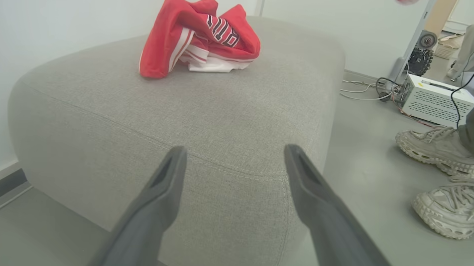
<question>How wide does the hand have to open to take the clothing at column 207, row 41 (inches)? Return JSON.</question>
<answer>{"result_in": 4.3}</answer>
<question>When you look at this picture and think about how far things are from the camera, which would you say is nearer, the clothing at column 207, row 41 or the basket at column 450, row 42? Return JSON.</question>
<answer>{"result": "clothing"}</answer>
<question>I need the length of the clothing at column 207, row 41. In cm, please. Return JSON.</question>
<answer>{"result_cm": 17.9}</answer>
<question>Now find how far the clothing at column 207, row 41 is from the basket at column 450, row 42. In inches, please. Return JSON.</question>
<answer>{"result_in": 104.0}</answer>
